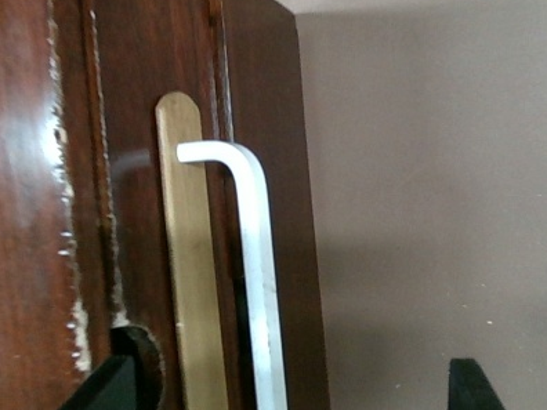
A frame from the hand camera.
**In terms of distance to the camera, which is greater: the handle at (258,303) or the surface at (54,332)?**
the handle at (258,303)

